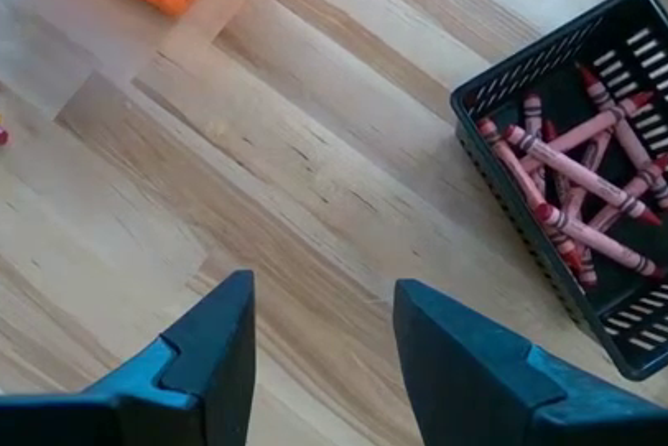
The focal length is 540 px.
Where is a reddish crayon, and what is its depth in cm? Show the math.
Position in the image: (528, 142)
Edges: (508, 131), (658, 223)
Apparent size = √((658 − 508)² + (223 − 131)²) = 176 px
Actual size ≈ 9.1 cm
Depth = focal length × actual size / apparent size = 540 × 9.1 / 176 = 27.9 cm
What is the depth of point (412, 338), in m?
0.095
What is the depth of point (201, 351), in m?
0.072
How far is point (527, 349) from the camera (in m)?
0.075
